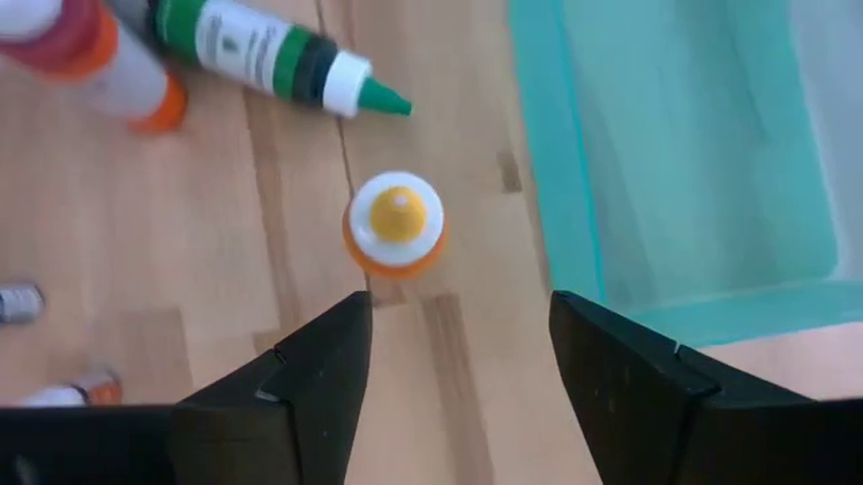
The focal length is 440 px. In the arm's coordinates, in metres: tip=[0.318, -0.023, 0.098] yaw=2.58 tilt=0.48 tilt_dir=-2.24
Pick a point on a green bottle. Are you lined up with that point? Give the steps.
Green bottle: pixel (270, 50)
Where the gripper would land: (440, 306)
Gap right in the image ≈ -0.077 m
Gap up in the image ≈ 0.110 m
Image right, in the arm's axes = (cos(yaw), sin(yaw)) = (cos(2.58), sin(2.58)) = (-0.846, 0.533)
Image up, in the arm's axes = (-sin(yaw), cos(yaw)) = (-0.533, -0.846)
Move = gap right * image right + gap up * image up = -0.077 * (-0.846, 0.533) + 0.110 * (-0.533, -0.846) = (0.007, -0.134) m
Target = tip + move = (0.318, -0.023) + (0.007, -0.134) = (0.325, -0.157) m
Distance to move = sqrt(0.007^2 + (-0.134)^2) = 0.134 m
Lined up (within 0.02 m)? 0.134 >= 0.02, so no
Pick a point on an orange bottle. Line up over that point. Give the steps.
Orange bottle: pixel (395, 224)
Where the gripper would land: (440, 306)
Gap right in the image ≈ -0.020 m
Gap up in the image ≈ 0.024 m
Image right, in the arm's axes = (cos(yaw), sin(yaw)) = (cos(2.58), sin(2.58)) = (-0.846, 0.533)
Image up, in the arm's axes = (-sin(yaw), cos(yaw)) = (-0.533, -0.846)
Move = gap right * image right + gap up * image up = -0.020 * (-0.846, 0.533) + 0.024 * (-0.533, -0.846) = (0.004, -0.031) m
Target = tip + move = (0.318, -0.023) + (0.004, -0.031) = (0.322, -0.054) m
Distance to move = sqrt(0.004^2 + (-0.031)^2) = 0.031 m
Already lined up (within 0.02 m)? 0.031 >= 0.02, so no
